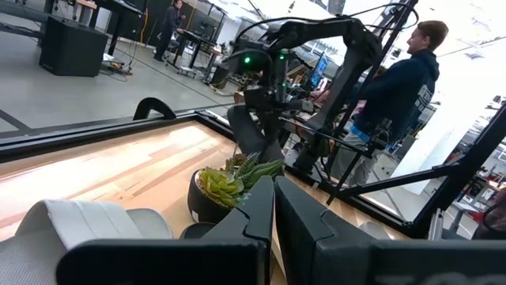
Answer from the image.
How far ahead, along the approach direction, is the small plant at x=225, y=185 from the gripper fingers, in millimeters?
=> 220 mm
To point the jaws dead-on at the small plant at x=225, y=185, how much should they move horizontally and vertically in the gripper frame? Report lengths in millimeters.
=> left by 51 mm, down by 120 mm
